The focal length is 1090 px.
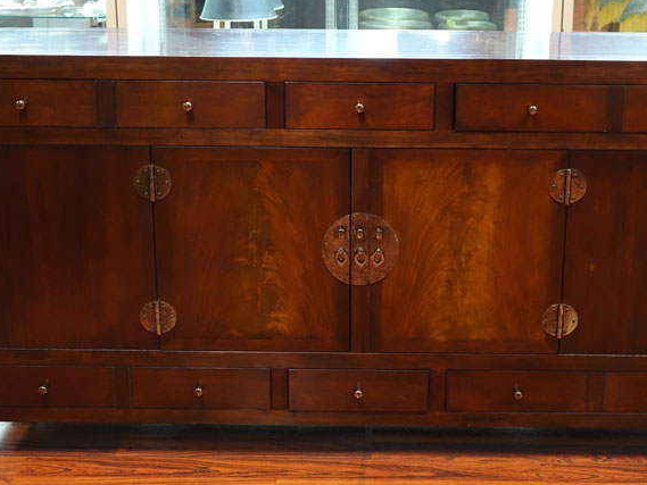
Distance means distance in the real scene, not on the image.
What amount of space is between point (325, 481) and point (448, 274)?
0.54 meters

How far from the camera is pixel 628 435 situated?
8.53ft

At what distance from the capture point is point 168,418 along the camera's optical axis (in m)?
2.49

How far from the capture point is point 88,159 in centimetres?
231

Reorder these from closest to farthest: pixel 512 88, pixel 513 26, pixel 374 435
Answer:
pixel 512 88, pixel 374 435, pixel 513 26

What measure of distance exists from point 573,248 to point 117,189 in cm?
98

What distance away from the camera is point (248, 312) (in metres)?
2.41

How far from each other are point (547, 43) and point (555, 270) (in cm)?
52

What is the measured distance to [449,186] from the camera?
230 centimetres

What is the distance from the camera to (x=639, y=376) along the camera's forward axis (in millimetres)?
2407

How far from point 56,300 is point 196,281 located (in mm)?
312

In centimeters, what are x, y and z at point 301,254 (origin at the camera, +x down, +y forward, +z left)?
(3, 236, 5)

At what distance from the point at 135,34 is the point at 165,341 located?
73 centimetres

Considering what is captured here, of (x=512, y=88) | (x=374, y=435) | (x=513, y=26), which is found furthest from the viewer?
(x=513, y=26)

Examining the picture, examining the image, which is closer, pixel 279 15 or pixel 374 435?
pixel 374 435

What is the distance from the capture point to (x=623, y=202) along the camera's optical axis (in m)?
2.29

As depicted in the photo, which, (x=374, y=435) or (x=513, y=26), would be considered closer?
(x=374, y=435)

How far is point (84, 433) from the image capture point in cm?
263

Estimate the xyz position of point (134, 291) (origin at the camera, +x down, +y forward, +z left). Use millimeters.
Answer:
(107, 2403, 414)

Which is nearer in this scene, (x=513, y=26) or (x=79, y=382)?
(x=79, y=382)

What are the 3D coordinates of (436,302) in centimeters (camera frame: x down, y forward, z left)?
(13, 238, -25)

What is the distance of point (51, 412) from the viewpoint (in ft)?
8.23

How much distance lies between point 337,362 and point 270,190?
1.39 ft
